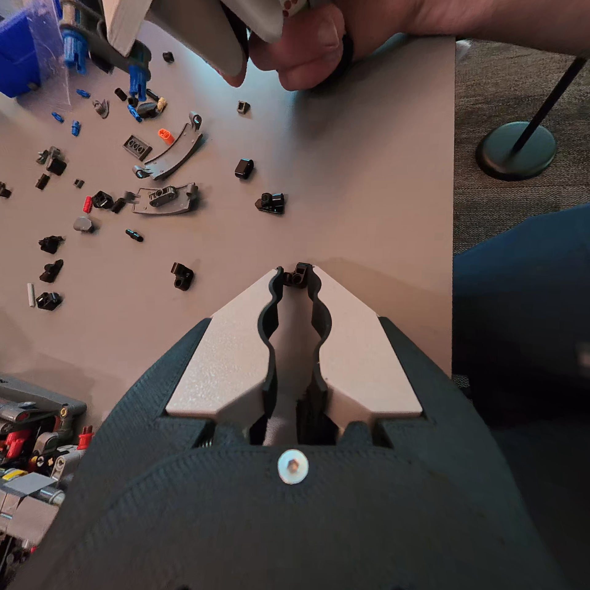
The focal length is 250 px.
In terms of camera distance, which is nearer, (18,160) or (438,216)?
(438,216)

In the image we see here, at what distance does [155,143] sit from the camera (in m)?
0.23

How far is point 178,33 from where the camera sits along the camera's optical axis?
0.349 ft

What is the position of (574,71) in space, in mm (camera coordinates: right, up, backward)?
(759, 608, -673)

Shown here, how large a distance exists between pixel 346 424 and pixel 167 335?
0.15m

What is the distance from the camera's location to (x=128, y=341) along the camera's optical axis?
0.592 feet

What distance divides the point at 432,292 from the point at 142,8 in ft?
0.52

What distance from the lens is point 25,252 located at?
237mm

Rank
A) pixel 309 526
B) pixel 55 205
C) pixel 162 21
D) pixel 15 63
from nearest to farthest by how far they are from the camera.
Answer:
pixel 309 526 < pixel 162 21 < pixel 55 205 < pixel 15 63

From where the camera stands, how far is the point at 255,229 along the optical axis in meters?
0.17

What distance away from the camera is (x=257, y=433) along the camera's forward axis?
0.461 ft

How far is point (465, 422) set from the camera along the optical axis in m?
0.06

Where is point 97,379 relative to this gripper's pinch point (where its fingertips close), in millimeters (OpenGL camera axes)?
(-143, -77, -28)

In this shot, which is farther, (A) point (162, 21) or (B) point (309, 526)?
(A) point (162, 21)

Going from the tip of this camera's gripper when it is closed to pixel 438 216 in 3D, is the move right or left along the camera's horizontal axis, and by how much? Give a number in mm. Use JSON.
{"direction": "right", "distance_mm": 83}

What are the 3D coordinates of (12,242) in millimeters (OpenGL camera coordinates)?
(-282, 52, -247)

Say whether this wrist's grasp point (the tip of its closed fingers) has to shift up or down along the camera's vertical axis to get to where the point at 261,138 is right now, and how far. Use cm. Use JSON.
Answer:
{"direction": "up", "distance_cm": 10.8}

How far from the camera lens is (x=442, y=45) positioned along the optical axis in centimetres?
17.0

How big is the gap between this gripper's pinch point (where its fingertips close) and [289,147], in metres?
0.10

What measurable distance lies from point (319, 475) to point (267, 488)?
1.0 cm

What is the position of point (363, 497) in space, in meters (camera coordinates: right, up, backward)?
(0.013, -0.037, -0.045)

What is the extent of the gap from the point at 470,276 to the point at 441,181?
0.26 m

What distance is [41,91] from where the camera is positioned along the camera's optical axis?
0.31m

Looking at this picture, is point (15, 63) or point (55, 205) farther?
point (15, 63)

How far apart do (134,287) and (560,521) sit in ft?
1.46

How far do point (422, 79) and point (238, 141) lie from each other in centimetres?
13.8

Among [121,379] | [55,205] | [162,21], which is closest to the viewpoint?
[162,21]
